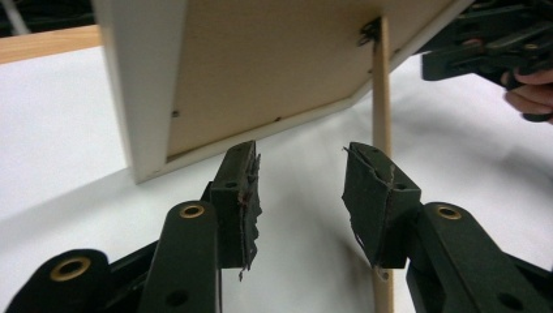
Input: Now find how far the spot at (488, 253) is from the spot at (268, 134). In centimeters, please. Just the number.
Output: 23.2
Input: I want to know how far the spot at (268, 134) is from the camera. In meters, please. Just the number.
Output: 0.277
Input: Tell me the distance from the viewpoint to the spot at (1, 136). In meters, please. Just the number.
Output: 0.226
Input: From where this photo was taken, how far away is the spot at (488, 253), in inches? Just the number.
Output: 2.1
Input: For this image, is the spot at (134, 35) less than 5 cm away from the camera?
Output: No
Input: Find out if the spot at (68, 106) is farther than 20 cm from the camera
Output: Yes
